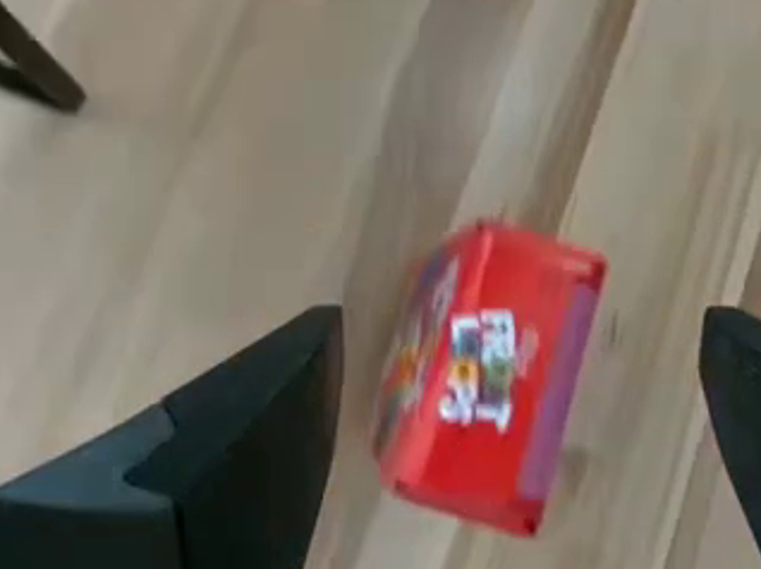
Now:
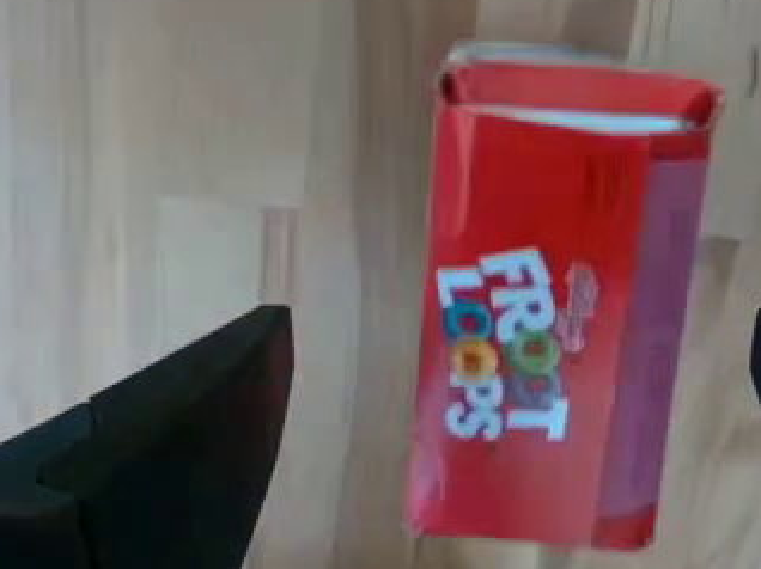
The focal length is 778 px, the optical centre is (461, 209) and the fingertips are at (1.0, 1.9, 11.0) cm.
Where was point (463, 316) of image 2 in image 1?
[464, 342]
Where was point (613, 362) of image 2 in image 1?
[539, 390]
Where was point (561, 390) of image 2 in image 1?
[509, 400]
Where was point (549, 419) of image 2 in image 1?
[499, 415]
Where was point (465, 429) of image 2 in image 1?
[450, 414]
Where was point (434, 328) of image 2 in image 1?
[445, 350]
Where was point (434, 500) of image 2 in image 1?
[421, 462]
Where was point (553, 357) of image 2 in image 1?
[509, 378]
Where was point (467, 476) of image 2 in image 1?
[444, 448]
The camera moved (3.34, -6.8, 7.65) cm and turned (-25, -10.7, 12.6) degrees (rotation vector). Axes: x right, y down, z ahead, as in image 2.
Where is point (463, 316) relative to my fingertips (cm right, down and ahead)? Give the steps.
Match in image 1: (464, 342)
Lens distortion: small
Corrected for the turn = (464, 342) rotated by (25, 10.7, -12.6) degrees = (606, -24)
Disparity in y = -24 - 316 = -340 px
Pixels from centre = -24 - 209 = -233 px
Depth = (focal length × move down - pixels from centre × move ahead) / disparity = (778 × (-6.8) - (-233) × 7.65) / (-340) = (-5290.4 - (-1782.45)) / (-340) = -3507.95 / (-340) = 10.3 cm
Right of the camera = (x - centre x) × depth / focal length = (463 - 461) × 10.3 / 778 = 0.0 cm
Down from the camera = (y - centre y) × depth / focal length = (316 - 209) × 10.3 / 778 = 1.4 cm
Offset = (right, down, depth) - fingertips = (0.0, 1.4, 10.3) - (1.0, 1.9, 11.0) = (-1.0, -0.5, -0.7) cm
Between the fingers? yes
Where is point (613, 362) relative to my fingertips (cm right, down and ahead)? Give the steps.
Match in image 1: (539, 390)
Lens distortion: small
Corrected for the turn = (539, 390) rotated by (25, 10.7, -12.6) degrees = (693, 8)
Disparity in y = 8 - 362 = -354 px
Pixels from centre = 8 - 209 = -201 px
Depth = (focal length × move down - pixels from centre × move ahead) / disparity = (778 × (-6.8) - (-201) × 7.65) / (-354) = (-5290.4 - (-1537.65)) / (-354) = -3752.75 / (-354) = 10.6 cm
Right of the camera = (x - centre x) × depth / focal length = (613 - 461) × 10.6 / 778 = 2.1 cm
Down from the camera = (y - centre y) × depth / focal length = (362 - 209) × 10.6 / 778 = 2.1 cm
Offset = (right, down, depth) - fingertips = (2.1, 2.1, 10.6) - (1.0, 1.9, 11.0) = (1.1, 0.2, -0.4) cm
Between the fingers? yes
